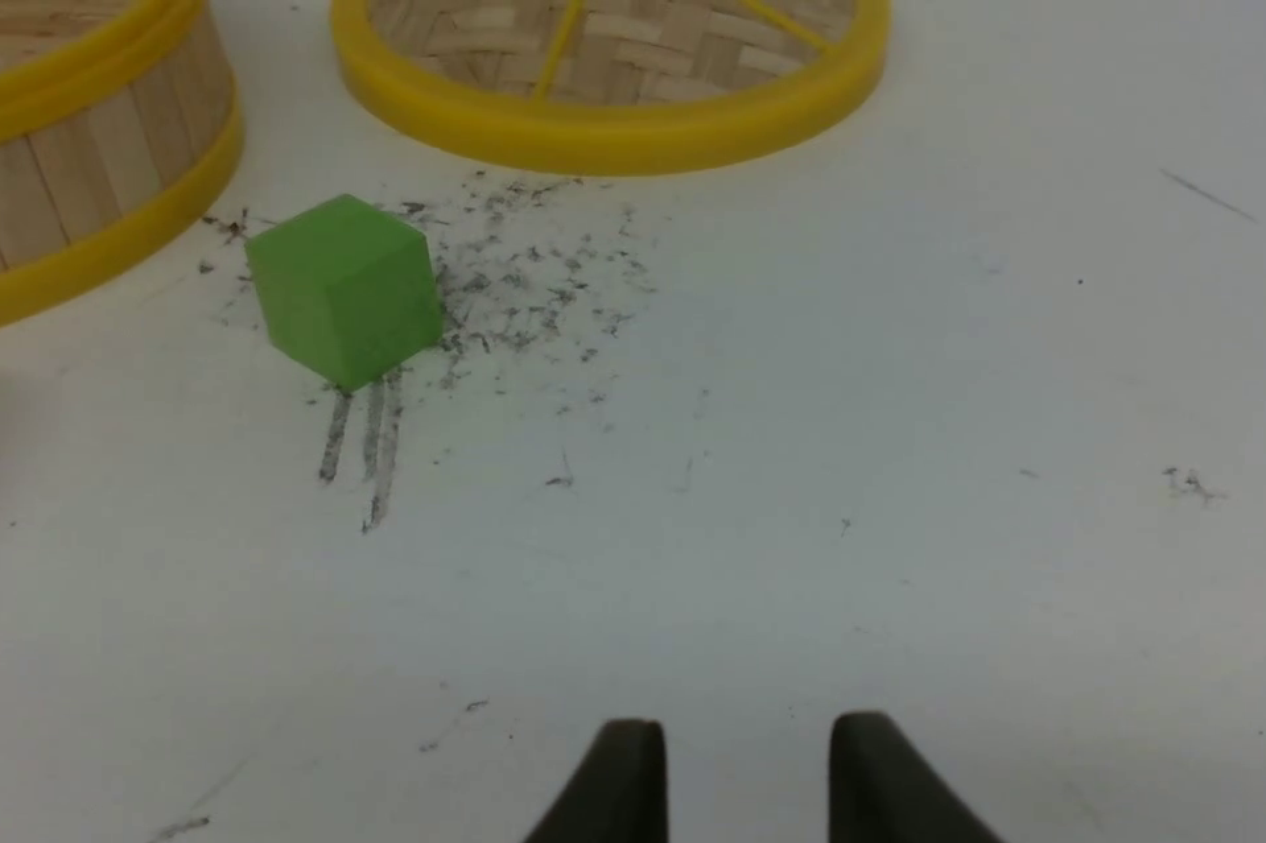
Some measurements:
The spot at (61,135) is 2 inches above the work surface.
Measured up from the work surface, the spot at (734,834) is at 0 inches.
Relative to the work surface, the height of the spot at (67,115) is 2 inches.
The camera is 8 inches above the work surface.
